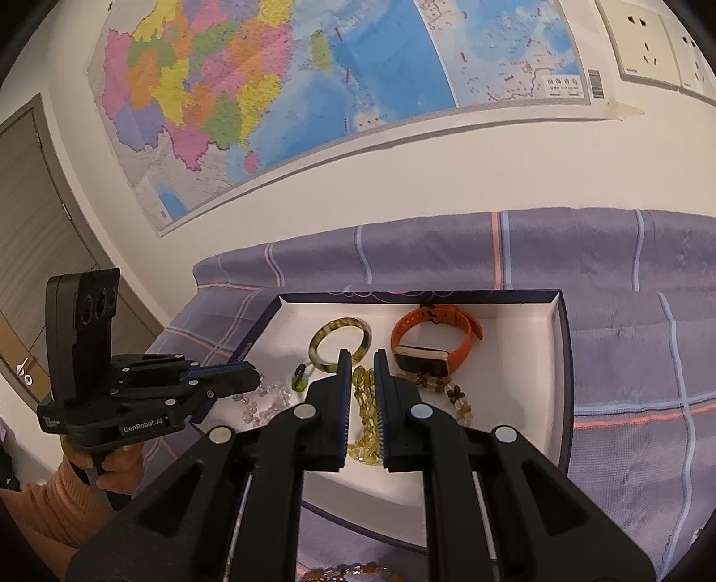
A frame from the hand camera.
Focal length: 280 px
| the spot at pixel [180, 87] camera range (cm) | 27.1 |
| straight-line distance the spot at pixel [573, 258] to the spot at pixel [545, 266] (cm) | 3.4 |
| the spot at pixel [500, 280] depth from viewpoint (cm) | 27.6 |
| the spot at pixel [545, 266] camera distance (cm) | 24.1 |
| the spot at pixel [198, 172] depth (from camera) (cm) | 39.2 |
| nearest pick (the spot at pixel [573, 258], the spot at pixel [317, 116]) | spot at pixel [573, 258] |
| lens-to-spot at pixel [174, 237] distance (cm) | 59.6 |
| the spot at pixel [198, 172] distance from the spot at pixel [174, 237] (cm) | 29.8 |
